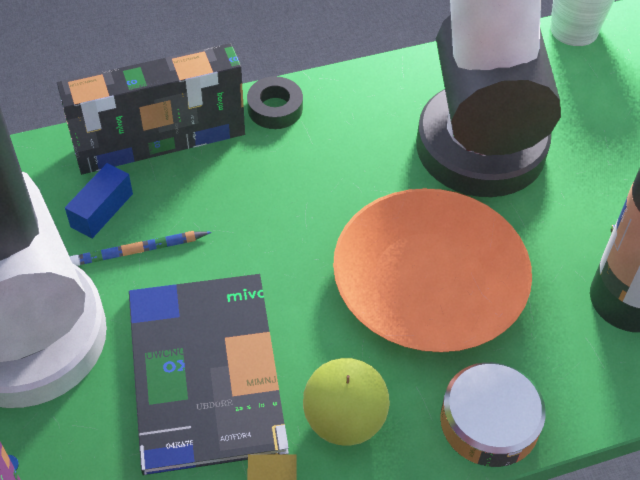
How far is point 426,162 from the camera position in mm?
1040

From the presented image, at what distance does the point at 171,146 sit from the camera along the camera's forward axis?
105.1 centimetres

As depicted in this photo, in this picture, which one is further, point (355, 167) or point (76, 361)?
point (355, 167)

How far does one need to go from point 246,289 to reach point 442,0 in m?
1.805

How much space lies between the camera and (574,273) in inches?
38.56

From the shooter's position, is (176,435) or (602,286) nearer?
(176,435)

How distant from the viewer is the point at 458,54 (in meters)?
0.939

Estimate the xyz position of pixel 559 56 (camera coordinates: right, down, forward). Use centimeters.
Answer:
(27.0, -20.7, 115.5)

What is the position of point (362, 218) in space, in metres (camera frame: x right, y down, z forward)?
(0.041, -0.021, 0.986)

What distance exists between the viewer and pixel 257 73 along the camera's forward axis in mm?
2423

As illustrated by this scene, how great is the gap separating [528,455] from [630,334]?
162 mm

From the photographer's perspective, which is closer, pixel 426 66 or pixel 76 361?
pixel 76 361

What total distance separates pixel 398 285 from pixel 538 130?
7.77 inches

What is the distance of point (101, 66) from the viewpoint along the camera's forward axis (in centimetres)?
242.7

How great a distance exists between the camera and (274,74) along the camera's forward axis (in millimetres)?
2422

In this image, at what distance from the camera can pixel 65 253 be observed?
826 millimetres

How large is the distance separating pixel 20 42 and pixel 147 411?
5.929ft
